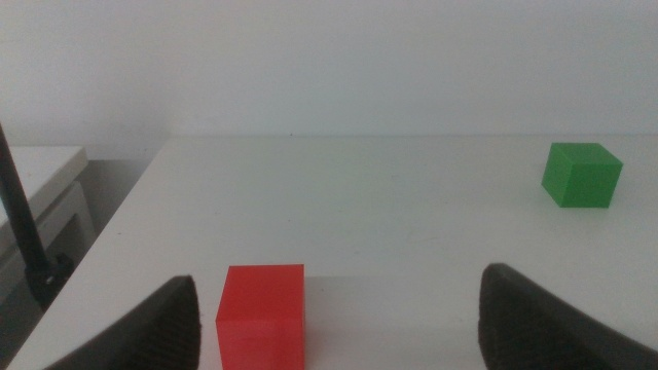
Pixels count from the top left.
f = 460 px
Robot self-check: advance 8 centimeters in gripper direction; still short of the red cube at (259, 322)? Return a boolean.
true
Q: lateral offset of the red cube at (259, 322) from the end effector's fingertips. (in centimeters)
left 4.4 centimeters
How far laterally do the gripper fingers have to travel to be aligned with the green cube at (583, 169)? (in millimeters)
right 244 millimeters
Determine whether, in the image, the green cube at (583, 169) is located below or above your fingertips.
above
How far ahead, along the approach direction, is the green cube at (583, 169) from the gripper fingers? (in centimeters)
32.5 centimeters
